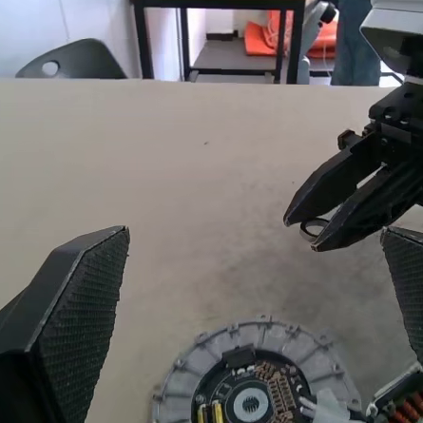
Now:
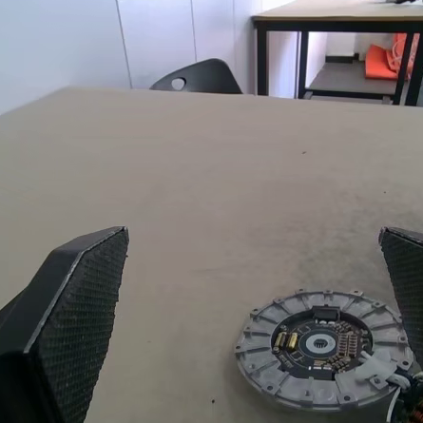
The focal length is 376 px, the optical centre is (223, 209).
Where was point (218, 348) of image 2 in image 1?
[144, 405]
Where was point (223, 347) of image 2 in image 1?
[151, 402]
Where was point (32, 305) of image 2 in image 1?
on the gripper
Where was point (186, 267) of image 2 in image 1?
hidden
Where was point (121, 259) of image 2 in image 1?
on the gripper
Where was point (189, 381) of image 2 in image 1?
out of view
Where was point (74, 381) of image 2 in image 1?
on the gripper
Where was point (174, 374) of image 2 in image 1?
out of view
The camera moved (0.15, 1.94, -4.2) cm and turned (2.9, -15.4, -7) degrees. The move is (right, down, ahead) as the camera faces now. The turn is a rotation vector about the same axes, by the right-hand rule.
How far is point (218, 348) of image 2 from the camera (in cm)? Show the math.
In image 1: (144, 405)
Lens distortion: small
With the camera's turn undone = (144, 405) rotated by (-2.9, 15.4, 7) degrees = (221, 419)
Parallax in y = 419 - 348 = 71 px
Pixels from centre = 419 - 209 = 210 px
Depth = (focal length * move down - pixels from centre * move ahead) / parallax = (376 * 1.94 - 210 * (-4.2)) / 71 = (729.44 - (-882)) / 71 = 1611.44 / 71 = 22.7 cm
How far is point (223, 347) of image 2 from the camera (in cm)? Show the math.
In image 1: (151, 402)
Lens distortion: small
With the camera's turn undone = (151, 402) rotated by (-2.9, 15.4, 7) degrees = (228, 418)
Parallax in y = 418 - 347 = 71 px
Pixels from centre = 418 - 209 = 209 px
Depth = (focal length * move down - pixels from centre * move ahead) / parallax = (376 * 1.94 - 209 * (-4.2)) / 71 = (729.44 - (-877.8)) / 71 = 1607.24 / 71 = 22.6 cm
